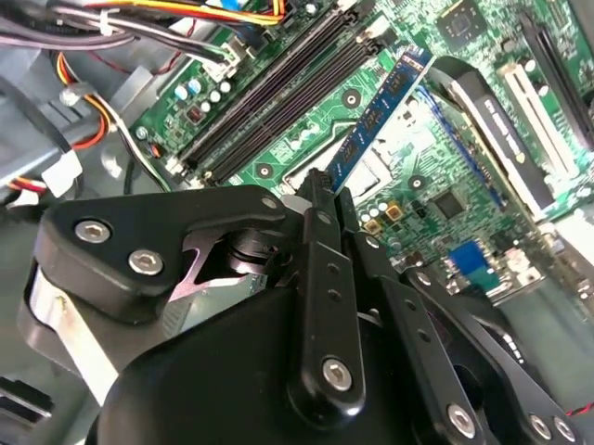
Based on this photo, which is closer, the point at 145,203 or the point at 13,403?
the point at 145,203

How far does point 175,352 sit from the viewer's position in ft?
0.21

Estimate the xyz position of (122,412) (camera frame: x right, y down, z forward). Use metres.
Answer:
(-0.025, 0.028, 0.053)

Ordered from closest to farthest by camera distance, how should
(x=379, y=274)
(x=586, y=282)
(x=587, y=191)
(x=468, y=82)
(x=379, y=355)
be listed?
(x=379, y=355)
(x=379, y=274)
(x=468, y=82)
(x=586, y=282)
(x=587, y=191)

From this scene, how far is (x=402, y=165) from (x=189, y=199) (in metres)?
0.18

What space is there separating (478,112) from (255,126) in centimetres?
13.0

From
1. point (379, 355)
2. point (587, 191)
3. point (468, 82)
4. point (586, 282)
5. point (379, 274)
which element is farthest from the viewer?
point (587, 191)

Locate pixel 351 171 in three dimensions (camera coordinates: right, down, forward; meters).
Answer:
(0.023, -0.020, 0.154)

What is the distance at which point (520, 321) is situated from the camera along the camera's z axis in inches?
9.17

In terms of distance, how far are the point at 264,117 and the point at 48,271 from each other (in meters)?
0.18

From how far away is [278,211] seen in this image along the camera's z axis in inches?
4.56

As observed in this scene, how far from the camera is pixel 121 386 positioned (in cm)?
5.6

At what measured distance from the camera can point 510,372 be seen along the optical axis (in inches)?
3.63

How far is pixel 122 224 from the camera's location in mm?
80

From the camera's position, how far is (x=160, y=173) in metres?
0.26

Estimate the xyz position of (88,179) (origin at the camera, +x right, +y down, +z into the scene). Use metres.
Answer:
(-0.157, -0.031, 0.277)

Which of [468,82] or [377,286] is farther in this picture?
[468,82]

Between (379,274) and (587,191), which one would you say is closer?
(379,274)

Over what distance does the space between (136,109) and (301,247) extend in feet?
0.63

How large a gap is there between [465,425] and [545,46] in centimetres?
21.5

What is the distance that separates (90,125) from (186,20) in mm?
83

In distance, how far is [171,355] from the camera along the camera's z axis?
0.205 feet

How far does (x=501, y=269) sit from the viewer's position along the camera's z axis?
0.871 ft
